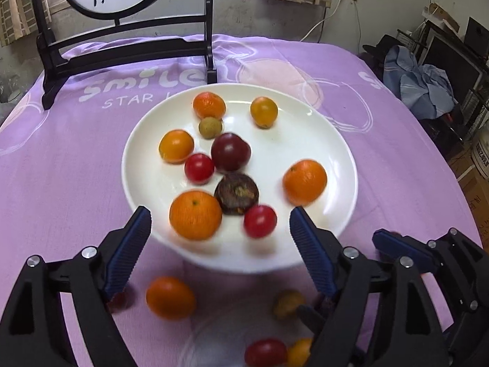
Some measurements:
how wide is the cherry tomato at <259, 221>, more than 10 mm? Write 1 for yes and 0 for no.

1

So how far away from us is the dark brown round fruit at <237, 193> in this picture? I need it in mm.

It's roughly 189 mm from the lens.

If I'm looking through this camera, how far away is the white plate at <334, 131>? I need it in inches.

About 9.6 in from the camera.

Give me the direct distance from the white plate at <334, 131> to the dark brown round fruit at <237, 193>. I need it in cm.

About 15.6 cm apart.

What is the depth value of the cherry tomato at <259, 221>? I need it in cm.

Close to 16.8 cm.

